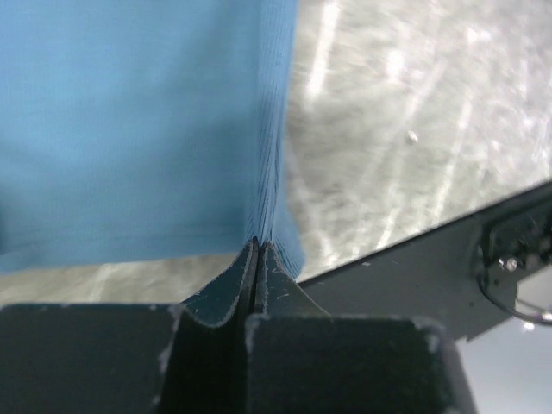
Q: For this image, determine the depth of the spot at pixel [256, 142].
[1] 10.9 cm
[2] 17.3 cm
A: 2
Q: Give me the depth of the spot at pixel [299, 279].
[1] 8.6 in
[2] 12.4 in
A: 1
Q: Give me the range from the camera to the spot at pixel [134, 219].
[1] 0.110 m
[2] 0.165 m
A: 2
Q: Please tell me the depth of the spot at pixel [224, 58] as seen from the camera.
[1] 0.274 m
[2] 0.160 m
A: 2
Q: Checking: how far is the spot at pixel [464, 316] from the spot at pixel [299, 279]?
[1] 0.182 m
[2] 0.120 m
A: 1
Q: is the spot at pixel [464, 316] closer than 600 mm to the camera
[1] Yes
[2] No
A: 1
